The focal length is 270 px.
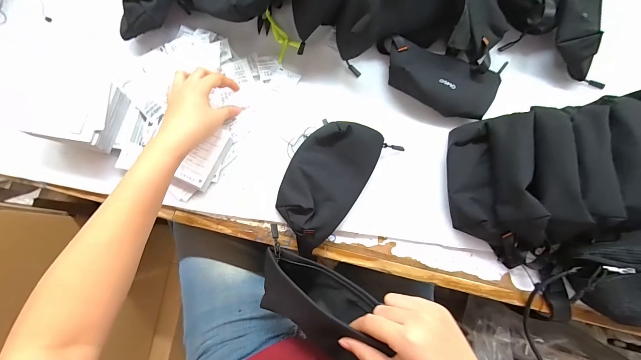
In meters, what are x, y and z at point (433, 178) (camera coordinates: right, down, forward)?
(0.175, -0.003, 0.420)

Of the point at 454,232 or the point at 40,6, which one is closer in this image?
the point at 454,232

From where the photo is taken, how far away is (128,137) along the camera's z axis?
407mm

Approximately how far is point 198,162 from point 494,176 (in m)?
0.411

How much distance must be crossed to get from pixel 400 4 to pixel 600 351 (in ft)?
2.692

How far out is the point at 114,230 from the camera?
10.63 inches

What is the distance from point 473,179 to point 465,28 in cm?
21.4

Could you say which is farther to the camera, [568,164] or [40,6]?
[40,6]

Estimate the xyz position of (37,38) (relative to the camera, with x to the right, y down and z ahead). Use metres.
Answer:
(-0.484, -0.241, 0.464)

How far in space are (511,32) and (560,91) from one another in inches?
5.00

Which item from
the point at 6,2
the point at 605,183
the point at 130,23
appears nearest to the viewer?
the point at 605,183

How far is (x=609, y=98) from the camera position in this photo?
37.0 cm

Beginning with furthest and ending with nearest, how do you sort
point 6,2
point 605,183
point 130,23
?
point 6,2, point 130,23, point 605,183

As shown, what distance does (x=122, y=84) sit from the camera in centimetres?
41.7

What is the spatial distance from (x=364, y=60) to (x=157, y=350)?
0.868 metres

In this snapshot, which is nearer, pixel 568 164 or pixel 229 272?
pixel 568 164

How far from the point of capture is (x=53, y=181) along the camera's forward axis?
0.410 metres

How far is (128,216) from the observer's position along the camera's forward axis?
0.276 meters

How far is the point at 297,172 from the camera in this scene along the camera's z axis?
1.232 feet

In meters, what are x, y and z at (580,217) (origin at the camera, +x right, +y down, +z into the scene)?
(0.305, 0.045, 0.319)

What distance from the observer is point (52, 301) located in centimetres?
23.3

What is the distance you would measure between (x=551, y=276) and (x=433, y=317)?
9.77 inches

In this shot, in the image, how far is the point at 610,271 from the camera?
33.7 cm
